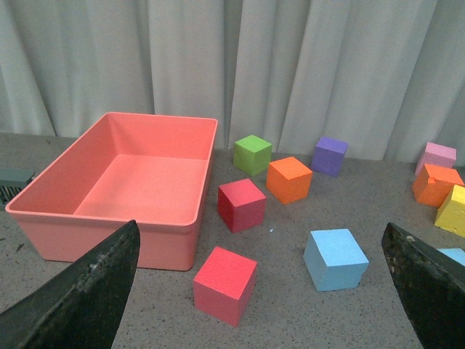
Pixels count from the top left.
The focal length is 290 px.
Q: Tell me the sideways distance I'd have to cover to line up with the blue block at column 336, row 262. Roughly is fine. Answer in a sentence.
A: Centering the tool tip on the blue block at column 336, row 262 calls for a sideways translation of 127 mm to the right.
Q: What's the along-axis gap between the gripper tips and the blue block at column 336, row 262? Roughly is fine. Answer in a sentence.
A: Only counting the approach direction, the blue block at column 336, row 262 is forward of the fingertip plane by 193 mm.
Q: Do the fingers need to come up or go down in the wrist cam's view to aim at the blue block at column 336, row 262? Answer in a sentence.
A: Seen from the hand camera, aiming at the blue block at column 336, row 262 calls for a shift down.
